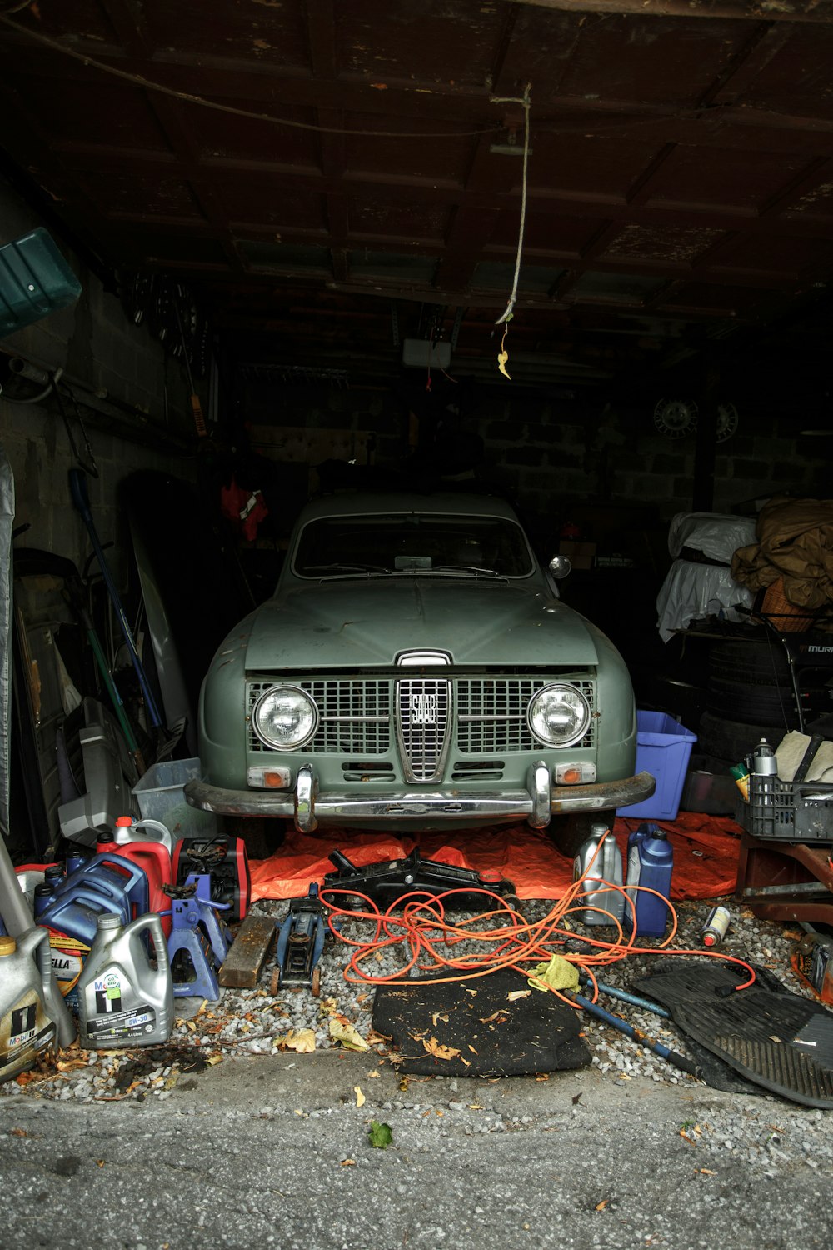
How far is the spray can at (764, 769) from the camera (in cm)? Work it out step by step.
Edges: (765, 739), (761, 807)
Actual size ≈ 26.4 cm
Apparent size = √((765 − 761)² + (807 − 739)²) = 68 px
Focal length ≈ 800 px
Distance from the camera = focal length × actual size ÷ apparent size = 800 × 26.4 ÷ 68 = 310.6 cm
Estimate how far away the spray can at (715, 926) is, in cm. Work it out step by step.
Edges: (724, 906), (706, 947)
Actual size ≈ 17.4 cm
Apparent size = √((724 − 706)² + (947 − 906)²) = 45 px
Distance from the camera = focal length × actual size ÷ apparent size = 800 × 17.4 ÷ 45 = 309.3 cm
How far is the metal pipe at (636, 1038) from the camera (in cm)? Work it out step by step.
Edges: (574, 997), (697, 1072)
Actual size ≈ 44.6 cm
Apparent size = √((697 − 574)² + (1072 − 997)²) = 144 px
Distance from the camera = focal length × actual size ÷ apparent size = 800 × 44.6 ÷ 144 = 247.8 cm
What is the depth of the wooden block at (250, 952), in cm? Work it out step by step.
Edges: (261, 914), (234, 987)
Actual size ≈ 27.4 cm
Apparent size = √((261 − 234)² + (987 − 914)²) = 78 px
Distance from the camera = focal length × actual size ÷ apparent size = 800 × 27.4 ÷ 78 = 281.0 cm
